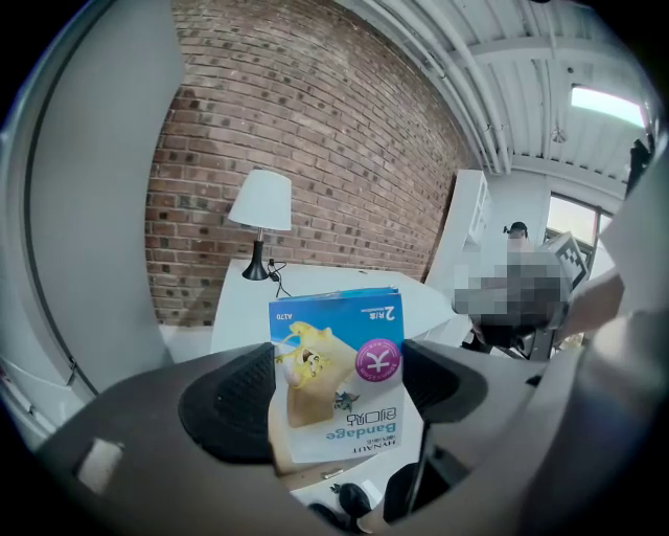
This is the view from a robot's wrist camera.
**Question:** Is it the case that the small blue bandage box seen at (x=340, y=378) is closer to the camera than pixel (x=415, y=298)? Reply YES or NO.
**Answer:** YES

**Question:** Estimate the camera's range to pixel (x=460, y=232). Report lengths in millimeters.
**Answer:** I'd estimate 1311 mm.

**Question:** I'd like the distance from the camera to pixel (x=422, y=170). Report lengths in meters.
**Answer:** About 1.093 m.

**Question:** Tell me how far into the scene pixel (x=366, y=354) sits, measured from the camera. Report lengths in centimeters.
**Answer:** Roughly 8.3 cm from the viewpoint.

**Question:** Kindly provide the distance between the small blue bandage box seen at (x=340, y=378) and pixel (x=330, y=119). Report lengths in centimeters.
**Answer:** approx 98.9 cm

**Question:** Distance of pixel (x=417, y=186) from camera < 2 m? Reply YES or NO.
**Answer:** YES

